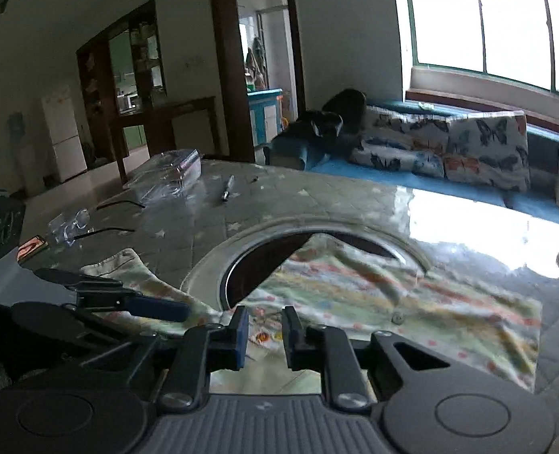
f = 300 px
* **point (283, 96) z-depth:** 4.0 m
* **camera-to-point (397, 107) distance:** 1.8 m
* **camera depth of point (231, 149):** 2.9 m
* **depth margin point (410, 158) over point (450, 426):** 1.6 m
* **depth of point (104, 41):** 3.3 m
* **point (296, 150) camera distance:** 1.5 m
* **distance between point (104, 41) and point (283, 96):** 2.9 m
